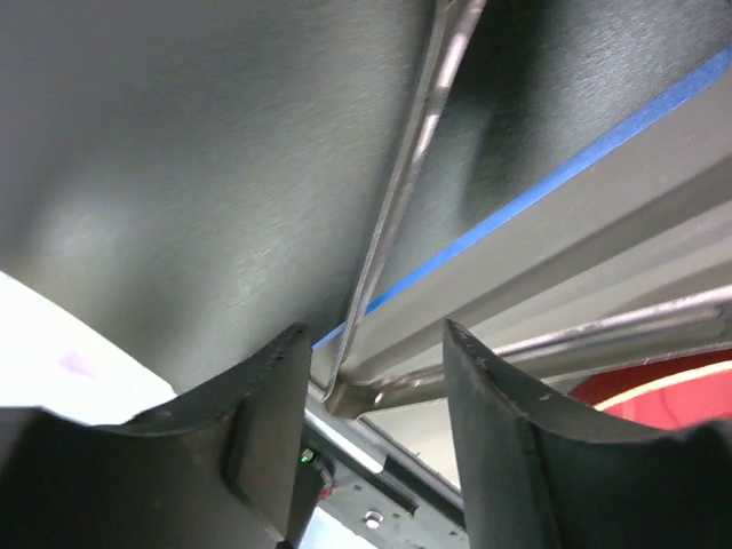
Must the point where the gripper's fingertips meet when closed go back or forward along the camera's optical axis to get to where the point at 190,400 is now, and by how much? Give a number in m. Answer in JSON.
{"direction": "back", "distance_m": 0.066}

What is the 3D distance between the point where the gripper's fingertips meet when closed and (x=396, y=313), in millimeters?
63

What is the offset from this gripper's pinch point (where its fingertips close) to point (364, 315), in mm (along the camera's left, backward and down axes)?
(5, -61, 0)

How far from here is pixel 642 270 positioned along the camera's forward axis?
15.6cm

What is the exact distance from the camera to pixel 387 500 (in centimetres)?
33.2

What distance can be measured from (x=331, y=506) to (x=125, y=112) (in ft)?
1.088

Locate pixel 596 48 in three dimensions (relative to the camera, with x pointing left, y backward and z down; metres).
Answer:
(-0.057, -0.113, -0.058)

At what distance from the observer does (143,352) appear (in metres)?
0.293

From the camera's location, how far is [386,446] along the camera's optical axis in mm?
319

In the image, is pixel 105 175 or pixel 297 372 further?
pixel 105 175

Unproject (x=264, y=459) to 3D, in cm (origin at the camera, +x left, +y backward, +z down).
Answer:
(2.2, -9.0, 3.7)

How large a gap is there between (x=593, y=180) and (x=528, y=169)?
21 millimetres

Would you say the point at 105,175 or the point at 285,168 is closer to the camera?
the point at 285,168

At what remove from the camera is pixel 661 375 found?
15.0 centimetres

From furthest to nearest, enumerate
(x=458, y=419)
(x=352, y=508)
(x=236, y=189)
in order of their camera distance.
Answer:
1. (x=352, y=508)
2. (x=236, y=189)
3. (x=458, y=419)

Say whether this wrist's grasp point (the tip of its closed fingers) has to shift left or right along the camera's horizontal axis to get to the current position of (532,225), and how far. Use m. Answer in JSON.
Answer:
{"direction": "right", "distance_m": 0.056}

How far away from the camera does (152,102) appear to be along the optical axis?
0.164m

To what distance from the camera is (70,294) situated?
27.3 cm

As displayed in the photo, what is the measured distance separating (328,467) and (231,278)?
177mm

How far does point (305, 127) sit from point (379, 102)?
0.094 feet

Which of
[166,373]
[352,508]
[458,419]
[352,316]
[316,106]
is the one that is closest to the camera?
[458,419]

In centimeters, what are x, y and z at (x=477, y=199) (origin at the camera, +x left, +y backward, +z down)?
(-3.6, -15.3, -2.6)

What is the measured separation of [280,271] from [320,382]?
3.82 inches

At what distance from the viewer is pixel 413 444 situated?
0.929 feet

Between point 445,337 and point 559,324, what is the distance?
0.223 feet

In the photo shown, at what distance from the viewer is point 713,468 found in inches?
1.31

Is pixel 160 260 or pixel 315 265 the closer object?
pixel 315 265
